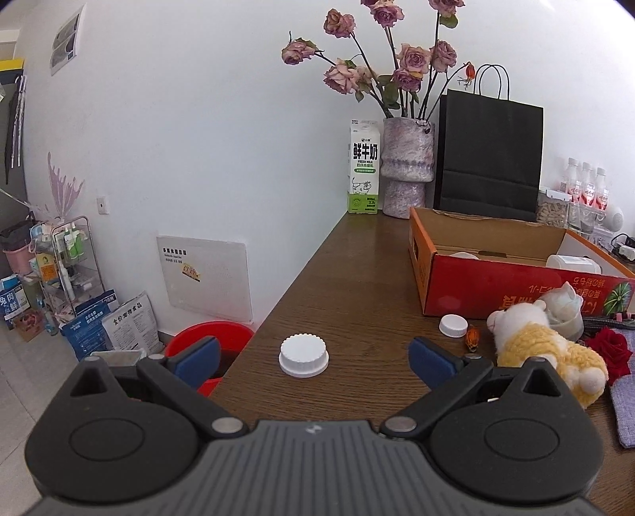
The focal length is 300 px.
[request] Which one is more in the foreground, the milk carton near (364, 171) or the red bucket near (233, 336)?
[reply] The nearer one is the milk carton.
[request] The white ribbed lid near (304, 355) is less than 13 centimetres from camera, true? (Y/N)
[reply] N
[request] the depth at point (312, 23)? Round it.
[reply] 63 centimetres from the camera.
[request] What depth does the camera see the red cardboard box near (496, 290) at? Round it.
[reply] Estimated at 26 centimetres.
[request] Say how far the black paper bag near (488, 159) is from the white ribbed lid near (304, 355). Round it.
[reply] Estimated: 62 centimetres.
